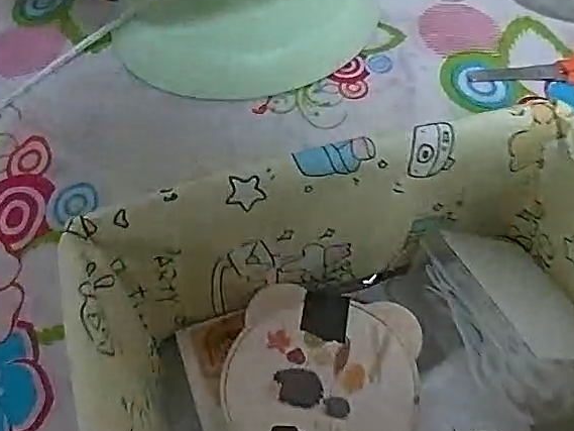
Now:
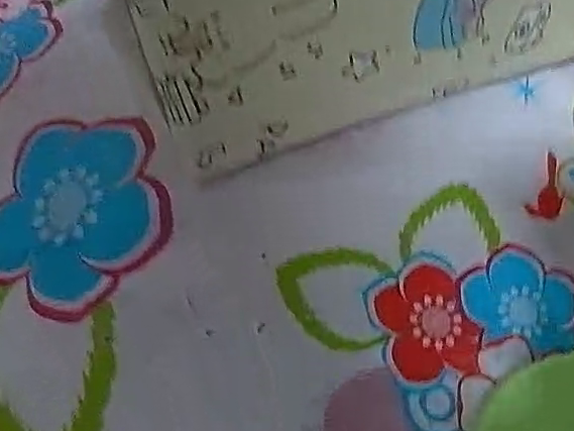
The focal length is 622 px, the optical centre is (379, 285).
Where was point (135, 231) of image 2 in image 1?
out of view
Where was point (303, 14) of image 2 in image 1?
out of view
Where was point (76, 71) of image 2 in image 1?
out of view
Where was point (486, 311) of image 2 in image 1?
out of view
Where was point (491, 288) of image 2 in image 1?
out of view
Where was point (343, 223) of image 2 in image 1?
out of view
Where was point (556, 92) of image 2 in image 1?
out of view
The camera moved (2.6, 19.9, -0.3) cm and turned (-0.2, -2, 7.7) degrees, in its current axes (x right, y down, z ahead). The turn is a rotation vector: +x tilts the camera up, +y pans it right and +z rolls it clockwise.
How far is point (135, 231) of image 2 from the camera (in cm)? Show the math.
Same point in image 1: out of view, so can't triangulate
Depth ~ 21.1 cm
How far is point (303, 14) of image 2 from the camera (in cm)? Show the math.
Same point in image 1: out of view, so can't triangulate
Depth ~ 16.9 cm
